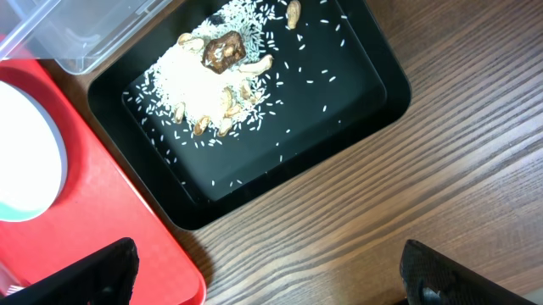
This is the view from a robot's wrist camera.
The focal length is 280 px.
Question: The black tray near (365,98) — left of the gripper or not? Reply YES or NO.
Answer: NO

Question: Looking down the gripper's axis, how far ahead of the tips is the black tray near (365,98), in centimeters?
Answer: 19.7 centimeters

